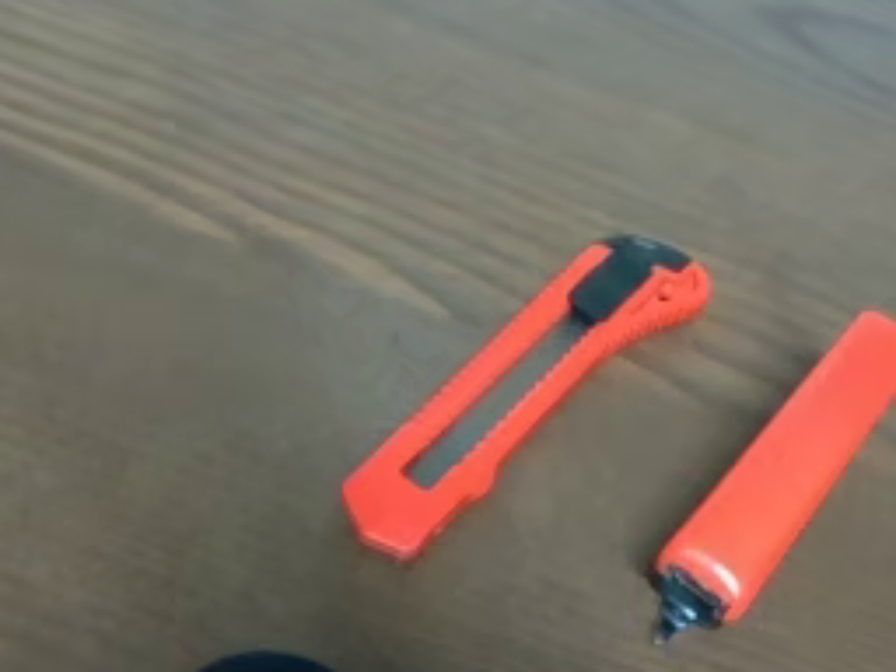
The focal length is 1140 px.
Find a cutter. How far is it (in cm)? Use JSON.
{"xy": [519, 393], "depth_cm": 29.4}
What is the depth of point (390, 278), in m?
0.324
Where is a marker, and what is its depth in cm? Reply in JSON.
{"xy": [789, 460], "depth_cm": 27.0}
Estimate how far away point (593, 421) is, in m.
0.308
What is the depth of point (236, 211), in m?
0.325
